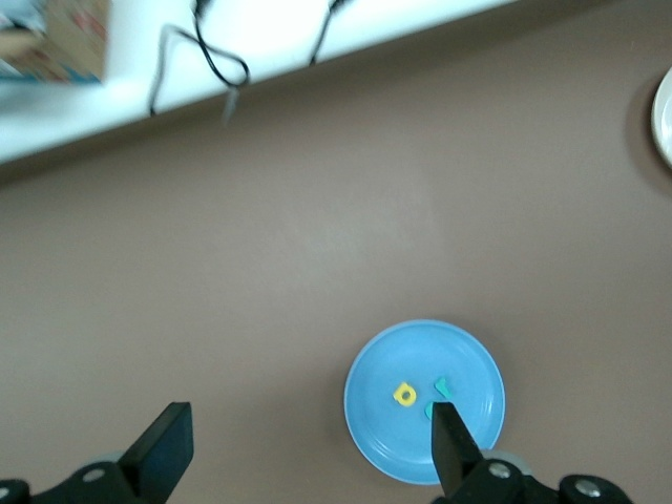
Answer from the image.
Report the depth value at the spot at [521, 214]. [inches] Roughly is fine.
about 21 inches
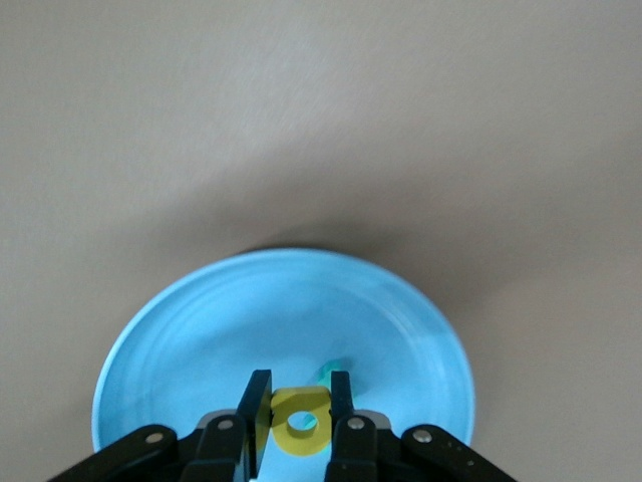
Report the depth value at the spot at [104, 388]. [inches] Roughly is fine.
about 7 inches
